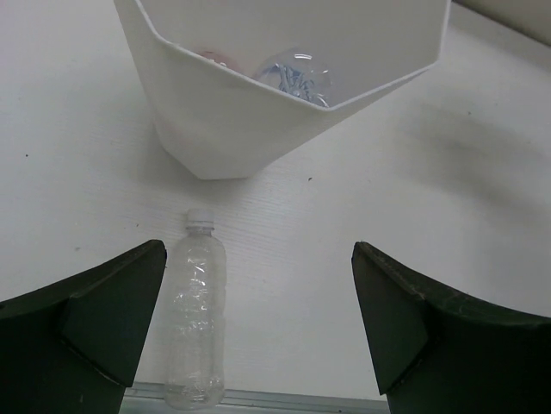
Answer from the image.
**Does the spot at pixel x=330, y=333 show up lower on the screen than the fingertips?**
Yes.

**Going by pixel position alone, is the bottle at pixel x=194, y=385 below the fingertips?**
Yes.

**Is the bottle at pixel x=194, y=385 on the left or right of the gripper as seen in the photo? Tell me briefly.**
Left!

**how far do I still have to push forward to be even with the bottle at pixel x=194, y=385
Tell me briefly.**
The bottle at pixel x=194, y=385 is 7 millimeters ahead.

